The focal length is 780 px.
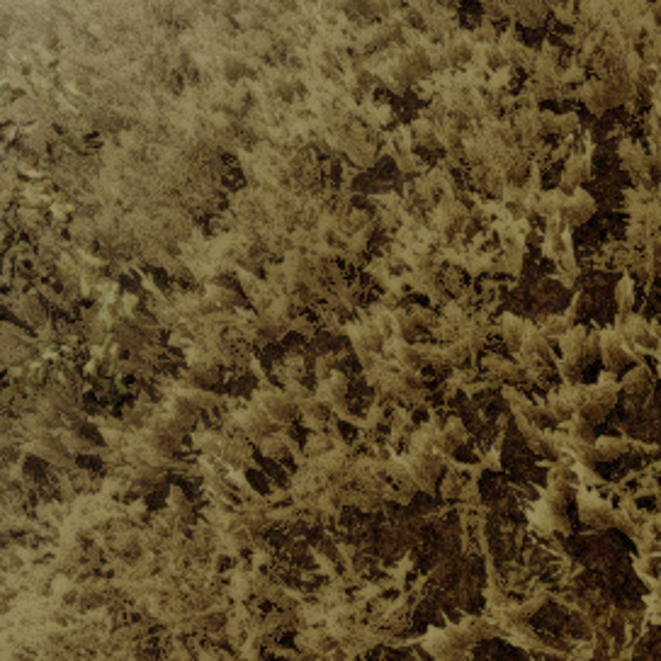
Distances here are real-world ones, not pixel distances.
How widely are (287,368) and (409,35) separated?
2.12m

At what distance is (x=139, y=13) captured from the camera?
5.44m

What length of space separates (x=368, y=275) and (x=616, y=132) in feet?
5.01

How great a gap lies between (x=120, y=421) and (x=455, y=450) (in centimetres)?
187

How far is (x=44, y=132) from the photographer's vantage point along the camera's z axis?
5.14 meters

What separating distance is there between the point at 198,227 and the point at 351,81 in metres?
1.33

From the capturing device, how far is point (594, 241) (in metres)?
3.70

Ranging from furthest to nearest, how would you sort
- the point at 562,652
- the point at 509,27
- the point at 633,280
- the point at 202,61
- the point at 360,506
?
the point at 202,61
the point at 509,27
the point at 360,506
the point at 633,280
the point at 562,652

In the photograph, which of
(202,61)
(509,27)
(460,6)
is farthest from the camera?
(202,61)

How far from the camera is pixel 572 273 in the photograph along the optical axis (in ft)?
11.8

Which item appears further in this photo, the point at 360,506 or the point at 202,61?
the point at 202,61

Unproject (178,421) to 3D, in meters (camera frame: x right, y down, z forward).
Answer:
(-0.77, 0.47, 4.27)

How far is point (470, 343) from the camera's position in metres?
3.58

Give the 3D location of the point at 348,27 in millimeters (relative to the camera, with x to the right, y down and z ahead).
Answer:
(131, -1843, 4678)

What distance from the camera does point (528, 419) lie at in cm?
326

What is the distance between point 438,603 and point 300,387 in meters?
1.20

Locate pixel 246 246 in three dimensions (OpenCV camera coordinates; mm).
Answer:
(-438, -472, 4384)

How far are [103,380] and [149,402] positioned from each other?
942mm

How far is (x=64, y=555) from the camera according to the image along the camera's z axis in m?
3.81

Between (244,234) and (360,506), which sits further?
(244,234)

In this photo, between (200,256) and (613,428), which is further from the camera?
(200,256)

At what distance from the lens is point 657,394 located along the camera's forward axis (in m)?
3.23

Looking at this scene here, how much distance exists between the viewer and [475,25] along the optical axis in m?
4.76
